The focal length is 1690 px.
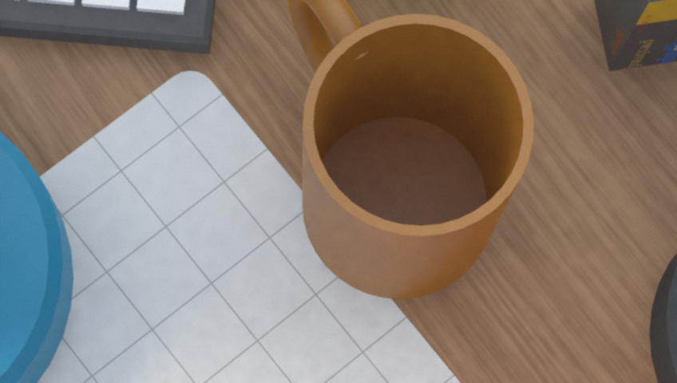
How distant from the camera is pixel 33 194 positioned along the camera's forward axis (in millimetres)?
545

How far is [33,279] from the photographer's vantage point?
1.767 feet

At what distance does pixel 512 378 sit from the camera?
0.570 m

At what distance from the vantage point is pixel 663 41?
57.2 cm

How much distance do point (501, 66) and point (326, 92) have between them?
0.054 m

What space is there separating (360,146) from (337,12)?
87 mm

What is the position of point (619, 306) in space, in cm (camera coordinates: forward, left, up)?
(57.7, -9.6, -3.9)

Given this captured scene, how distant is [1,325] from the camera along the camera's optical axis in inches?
21.06

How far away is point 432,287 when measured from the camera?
0.564 metres

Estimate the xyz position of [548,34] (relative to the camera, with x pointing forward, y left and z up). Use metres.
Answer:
(0.600, -0.075, 0.056)

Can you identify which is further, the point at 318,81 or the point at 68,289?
the point at 68,289

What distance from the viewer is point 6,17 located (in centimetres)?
58.2

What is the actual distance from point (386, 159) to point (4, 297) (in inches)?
5.47

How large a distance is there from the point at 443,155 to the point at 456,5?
5.7 cm

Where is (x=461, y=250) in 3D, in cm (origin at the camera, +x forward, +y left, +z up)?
(51.6, -3.8, -1.8)

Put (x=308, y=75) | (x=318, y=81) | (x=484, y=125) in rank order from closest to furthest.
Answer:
(x=318, y=81), (x=484, y=125), (x=308, y=75)

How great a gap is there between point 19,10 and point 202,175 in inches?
3.34

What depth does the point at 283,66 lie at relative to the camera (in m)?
0.595

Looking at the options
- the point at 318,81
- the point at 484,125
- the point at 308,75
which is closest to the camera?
the point at 318,81

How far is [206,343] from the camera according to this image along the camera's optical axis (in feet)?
1.871

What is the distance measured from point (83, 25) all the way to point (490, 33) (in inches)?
5.64

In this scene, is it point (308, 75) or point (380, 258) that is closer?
point (380, 258)
